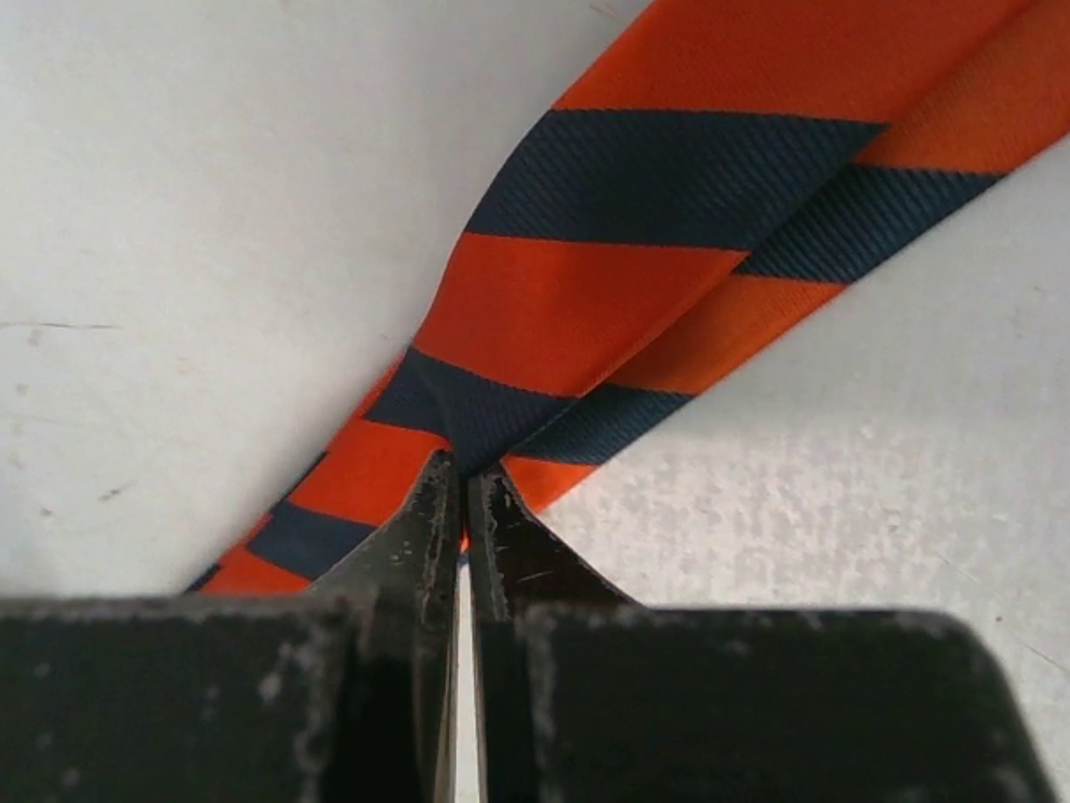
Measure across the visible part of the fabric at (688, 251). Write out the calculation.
Physical span ~ 5.4 cm
Endpoints: (571, 87), (758, 349)
Span in pixels = sqrt((758 - 571)**2 + (349 - 87)**2) = 322 px
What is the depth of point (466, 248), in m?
0.140
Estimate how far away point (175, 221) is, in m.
0.168
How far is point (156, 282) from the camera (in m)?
0.177
